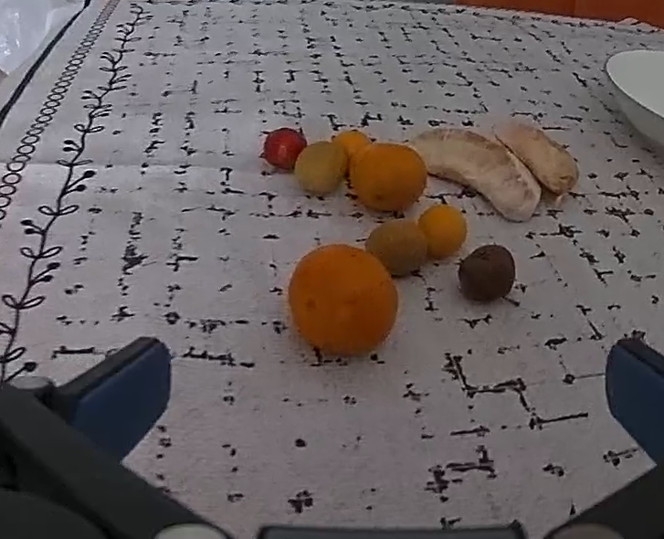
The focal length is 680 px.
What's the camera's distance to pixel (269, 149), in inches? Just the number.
14.4
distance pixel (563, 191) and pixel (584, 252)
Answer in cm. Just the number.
4.5
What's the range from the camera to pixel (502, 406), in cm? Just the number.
24.8
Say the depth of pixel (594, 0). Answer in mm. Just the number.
948
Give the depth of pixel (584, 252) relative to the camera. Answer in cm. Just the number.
33.1
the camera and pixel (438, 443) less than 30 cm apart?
yes
